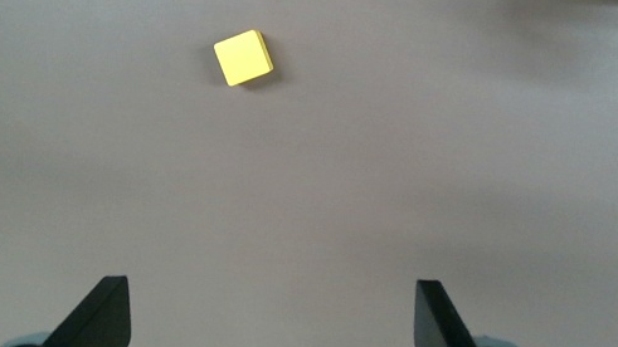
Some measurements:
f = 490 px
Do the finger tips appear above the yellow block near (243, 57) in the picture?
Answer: No.
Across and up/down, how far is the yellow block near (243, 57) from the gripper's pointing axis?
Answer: To line the gripper up with the yellow block near (243, 57) in its own frame, it should move 5.7cm to the left and 8.0cm up.
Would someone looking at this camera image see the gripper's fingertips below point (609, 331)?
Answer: No.
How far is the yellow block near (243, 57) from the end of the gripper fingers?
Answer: The yellow block near (243, 57) sits 39.3cm from the gripper's fingertips.
